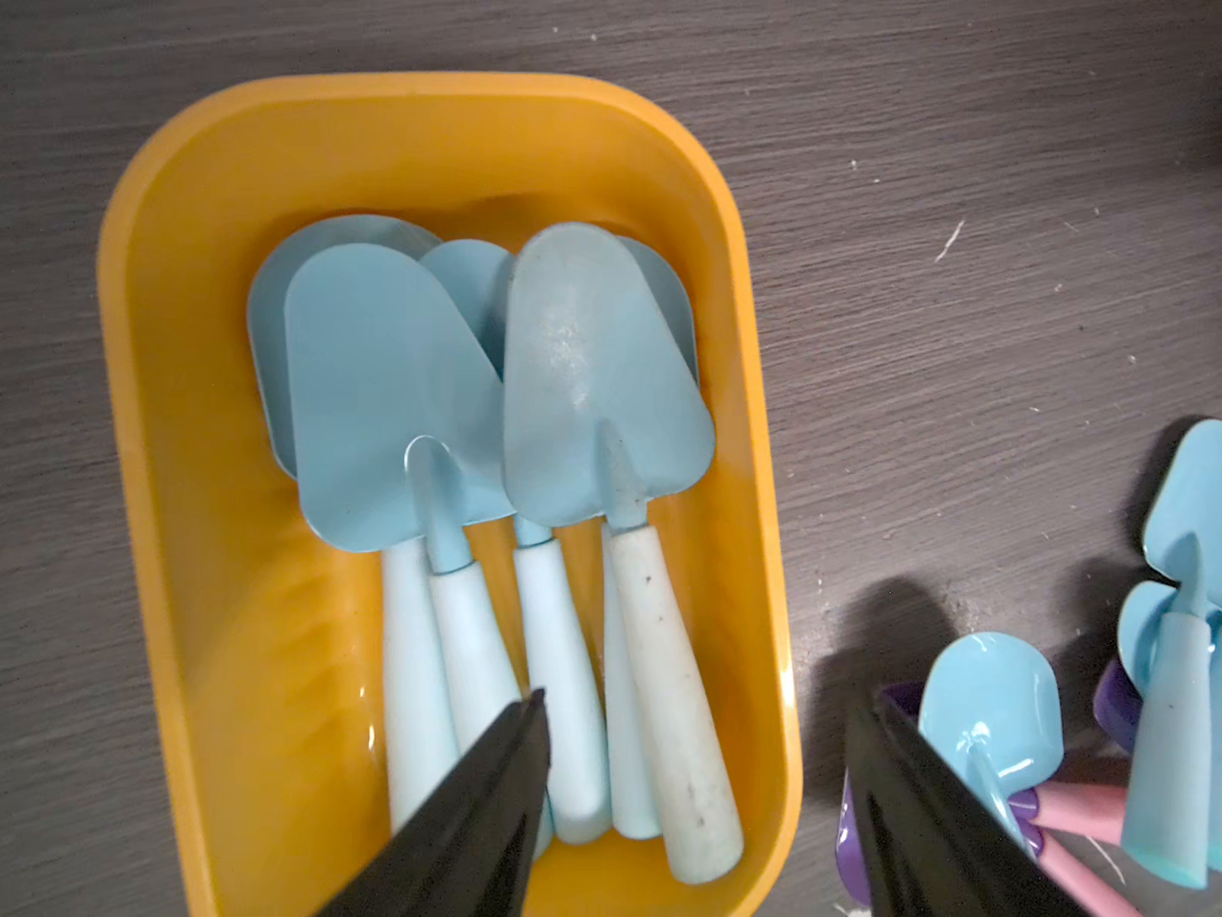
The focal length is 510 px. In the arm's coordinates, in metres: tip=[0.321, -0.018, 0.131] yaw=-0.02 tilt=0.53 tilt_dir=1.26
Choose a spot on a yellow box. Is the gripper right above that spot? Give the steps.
Yellow box: at (473, 154)
Spot straight below the gripper: (651, 616)
Error right in the image ≈ -0.055 m
Error up in the image ≈ 0.132 m
Image right, in the arm's axes = (cos(yaw), sin(yaw)) = (cos(-0.02), sin(-0.02)) = (1.000, -0.020)
Image up, in the arm's axes = (-sin(yaw), cos(yaw)) = (0.020, 1.000)
Move = error right × image right + error up × image up = -0.055 × (1.000, -0.020) + 0.132 × (0.020, 1.000) = (-0.052, 0.133) m
Goal = tip + move = (0.321, -0.018) + (-0.052, 0.133) = (0.269, 0.115) m
Distance to move = √((-0.052)² + 0.133²) = 0.143 m
Lined up (within 0.02 m)? 0.143 ≥ 0.02, so no
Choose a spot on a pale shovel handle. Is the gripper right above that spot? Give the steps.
Pale shovel handle: at (423, 756)
Spot straight below the gripper: (651, 616)
Error right in the image ≈ -0.073 m
Error up in the image ≈ -0.043 m
Image right, in the arm's axes = (cos(yaw), sin(yaw)) = (cos(-0.02), sin(-0.02)) = (1.000, -0.020)
Image up, in the arm's axes = (-sin(yaw), cos(yaw)) = (0.020, 1.000)
Move = error right × image right + error up × image up = -0.073 × (1.000, -0.020) + (-0.043) × (0.020, 1.000) = (-0.074, -0.042) m
Goal = tip + move = (0.321, -0.018) + (-0.074, -0.042) = (0.247, -0.060) m
Distance to move = √((-0.074)² + (-0.042)²) = 0.085 m
Lined up (within 0.02 m)? 0.085 ≥ 0.02, so no
